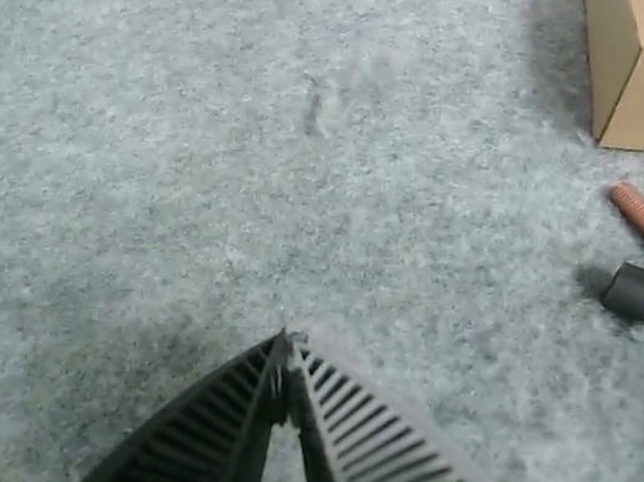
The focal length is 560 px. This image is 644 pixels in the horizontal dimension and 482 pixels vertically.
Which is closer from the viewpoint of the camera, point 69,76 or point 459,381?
point 459,381

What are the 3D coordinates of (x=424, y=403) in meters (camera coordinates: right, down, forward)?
(0.035, 0.055, 0.189)

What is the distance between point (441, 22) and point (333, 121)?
0.318ft

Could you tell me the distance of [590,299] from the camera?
0.678 feet

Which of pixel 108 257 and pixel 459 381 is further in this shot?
pixel 108 257

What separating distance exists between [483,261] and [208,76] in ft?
0.605

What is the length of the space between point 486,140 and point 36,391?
0.216 meters

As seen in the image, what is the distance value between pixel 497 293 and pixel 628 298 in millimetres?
43

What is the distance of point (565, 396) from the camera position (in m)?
0.186

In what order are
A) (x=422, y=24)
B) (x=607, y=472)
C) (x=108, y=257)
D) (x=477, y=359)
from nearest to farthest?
(x=607, y=472) < (x=477, y=359) < (x=108, y=257) < (x=422, y=24)

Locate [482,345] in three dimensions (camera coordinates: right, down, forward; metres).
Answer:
(0.058, 0.038, 0.200)

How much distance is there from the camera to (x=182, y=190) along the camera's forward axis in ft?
0.854

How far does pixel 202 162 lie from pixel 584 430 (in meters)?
0.196

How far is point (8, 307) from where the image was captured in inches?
9.05

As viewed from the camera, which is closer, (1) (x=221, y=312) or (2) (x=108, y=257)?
(1) (x=221, y=312)

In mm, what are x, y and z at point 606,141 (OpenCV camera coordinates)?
(124, -43, 246)

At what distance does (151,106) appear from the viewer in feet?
0.984

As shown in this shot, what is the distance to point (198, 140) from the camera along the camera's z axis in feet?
0.920

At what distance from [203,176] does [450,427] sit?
158mm

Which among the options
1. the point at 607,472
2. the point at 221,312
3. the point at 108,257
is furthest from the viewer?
the point at 108,257

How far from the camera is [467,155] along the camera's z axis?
25.7 centimetres

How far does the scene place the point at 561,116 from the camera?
26.5 cm

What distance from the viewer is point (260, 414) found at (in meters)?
0.108
